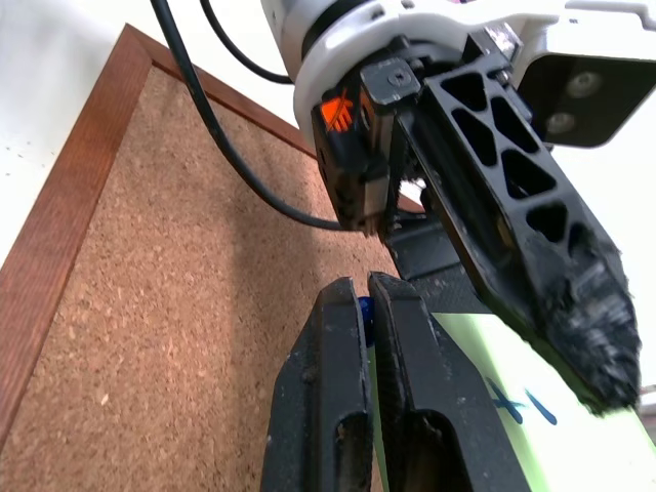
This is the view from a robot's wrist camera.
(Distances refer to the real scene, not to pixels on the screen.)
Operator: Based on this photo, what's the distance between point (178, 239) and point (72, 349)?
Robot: Approx. 5.8 cm.
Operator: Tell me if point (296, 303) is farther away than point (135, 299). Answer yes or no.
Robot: Yes.
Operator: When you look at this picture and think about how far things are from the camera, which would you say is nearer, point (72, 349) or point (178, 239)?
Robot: Point (72, 349).
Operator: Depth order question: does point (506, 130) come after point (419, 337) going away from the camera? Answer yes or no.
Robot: Yes.
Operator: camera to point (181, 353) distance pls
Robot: Approx. 14.2 cm.
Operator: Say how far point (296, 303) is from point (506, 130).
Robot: Approx. 12.3 cm.
